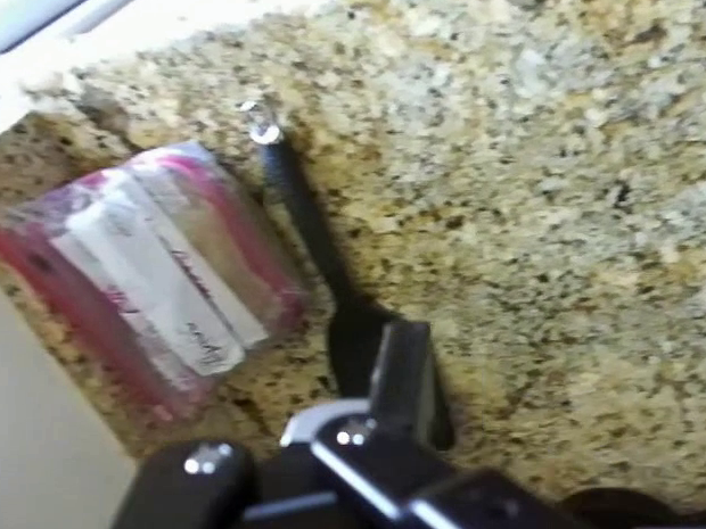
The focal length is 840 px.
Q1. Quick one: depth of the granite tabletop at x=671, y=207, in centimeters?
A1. 56.2 cm.

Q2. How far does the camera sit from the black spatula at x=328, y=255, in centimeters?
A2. 65.4 cm.

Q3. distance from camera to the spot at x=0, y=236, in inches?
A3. 24.0 in.

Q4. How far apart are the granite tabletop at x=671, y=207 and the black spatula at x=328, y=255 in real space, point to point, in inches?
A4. 10.2 in.

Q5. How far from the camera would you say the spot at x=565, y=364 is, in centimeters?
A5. 67.3 cm.

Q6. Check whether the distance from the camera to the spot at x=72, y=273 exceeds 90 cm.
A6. No.

